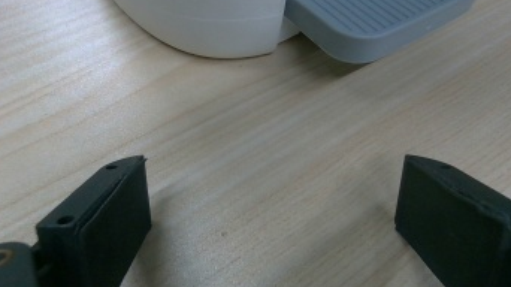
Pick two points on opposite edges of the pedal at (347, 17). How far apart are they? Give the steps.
True span ≈ 6.2 cm
Edges: (287, 17), (456, 17)
Span in pixels = 456 − 287 = 169 px
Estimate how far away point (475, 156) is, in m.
0.12
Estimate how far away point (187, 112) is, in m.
0.13
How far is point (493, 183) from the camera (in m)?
0.12
